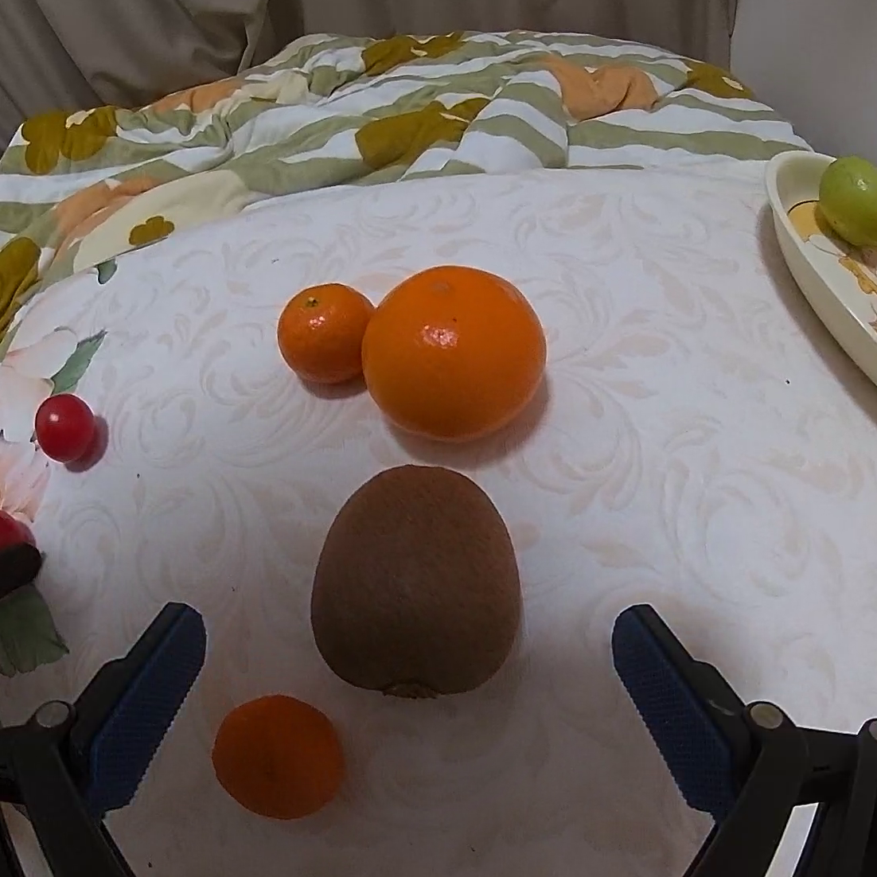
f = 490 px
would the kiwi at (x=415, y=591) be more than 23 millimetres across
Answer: yes
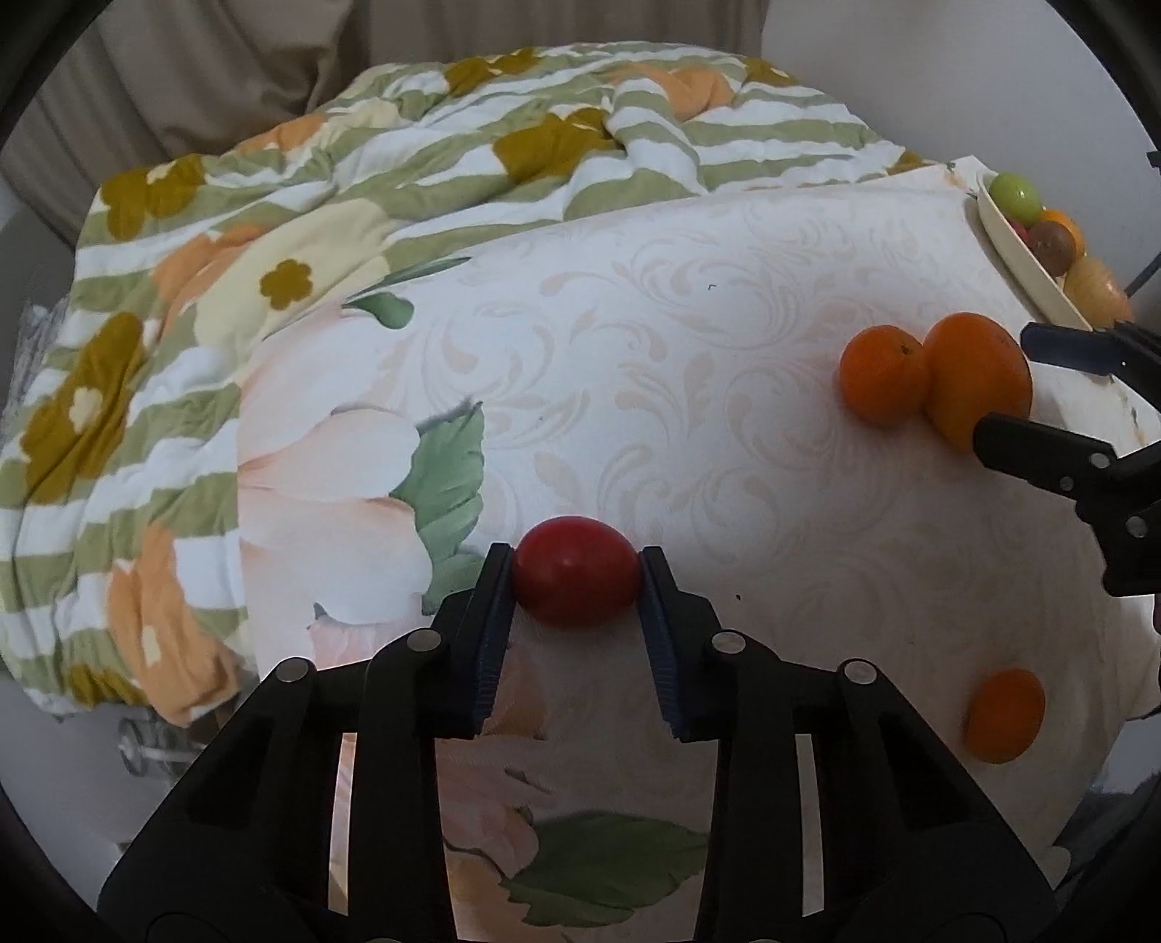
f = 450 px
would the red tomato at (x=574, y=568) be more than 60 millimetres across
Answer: no
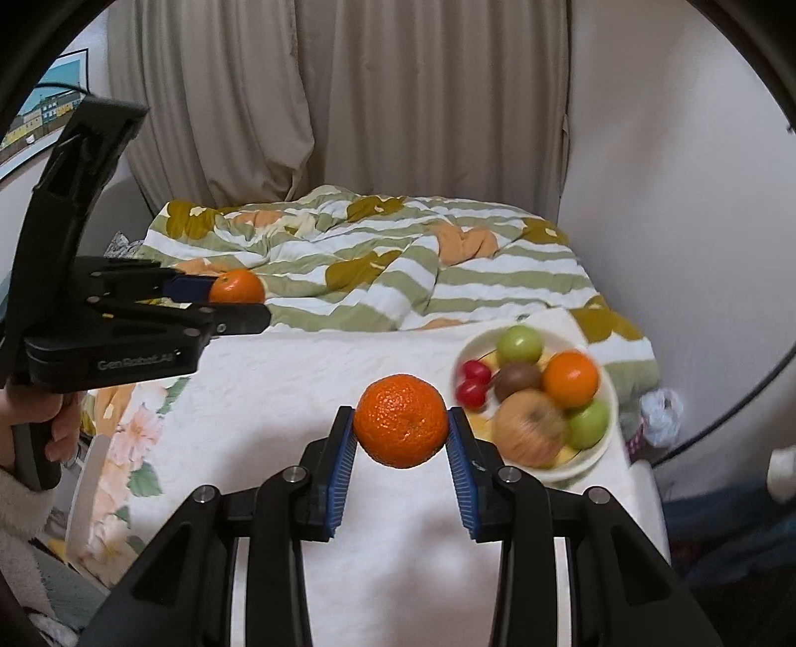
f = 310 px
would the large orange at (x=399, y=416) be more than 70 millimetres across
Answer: no
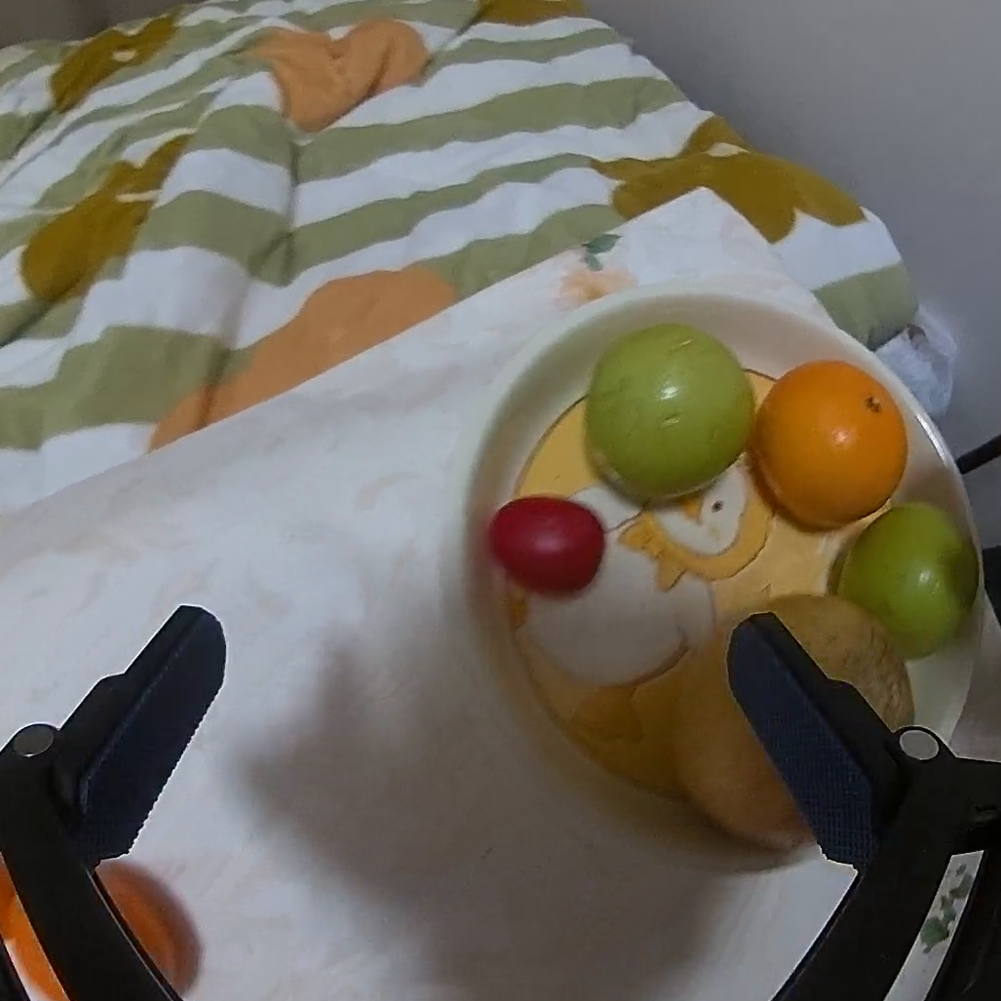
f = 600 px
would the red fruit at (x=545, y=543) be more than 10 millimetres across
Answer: yes
